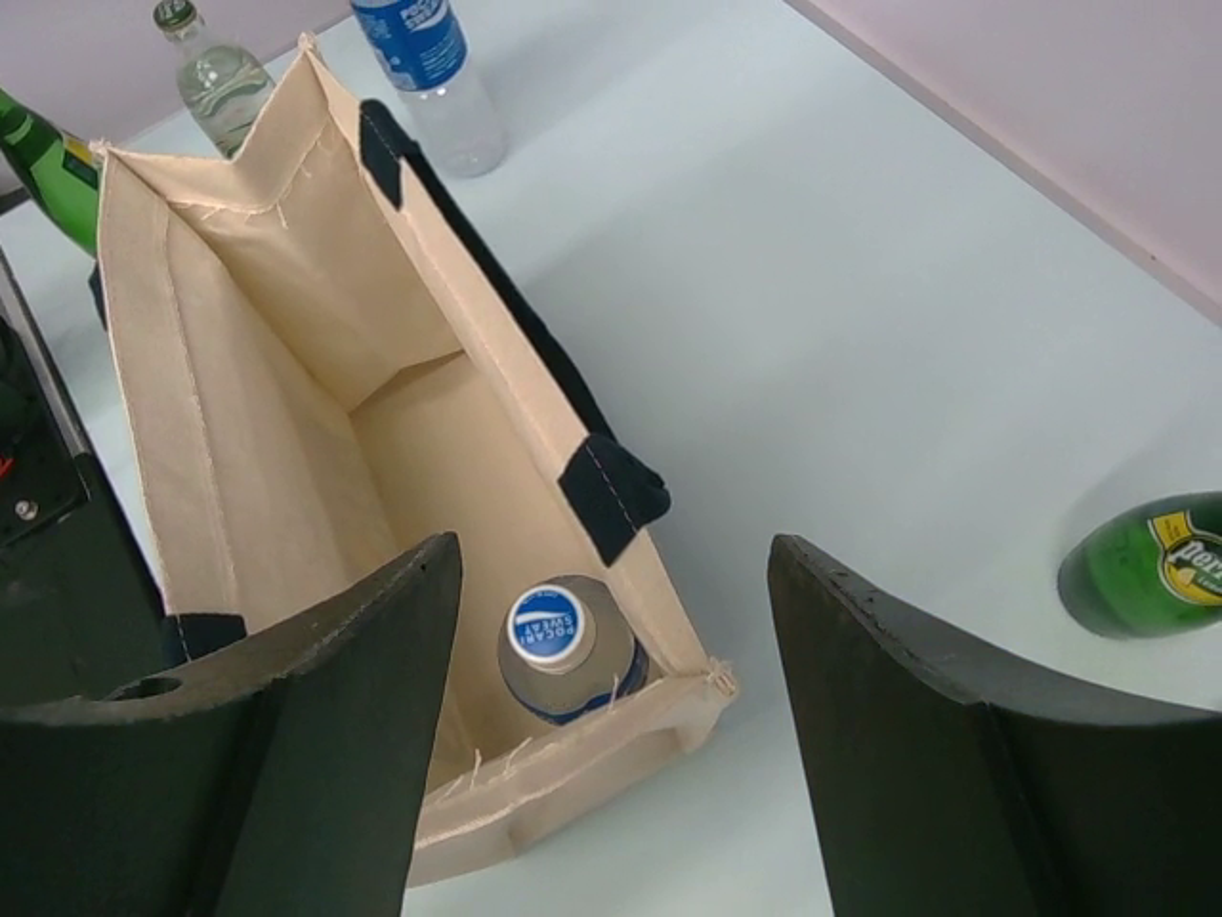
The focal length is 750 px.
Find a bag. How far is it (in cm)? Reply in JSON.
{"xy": [346, 386], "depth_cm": 51.5}
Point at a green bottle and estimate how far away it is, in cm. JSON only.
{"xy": [1142, 577], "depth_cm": 37.5}
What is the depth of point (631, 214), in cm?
60.0
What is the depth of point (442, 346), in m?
0.53
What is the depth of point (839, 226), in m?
0.58
